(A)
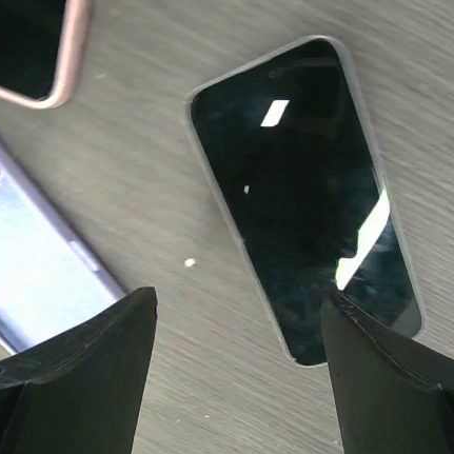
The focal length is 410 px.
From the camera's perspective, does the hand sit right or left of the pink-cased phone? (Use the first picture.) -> Right
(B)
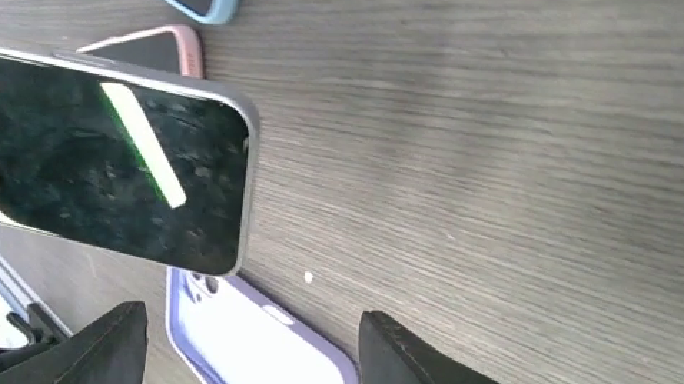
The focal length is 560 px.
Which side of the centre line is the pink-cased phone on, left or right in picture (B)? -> Left
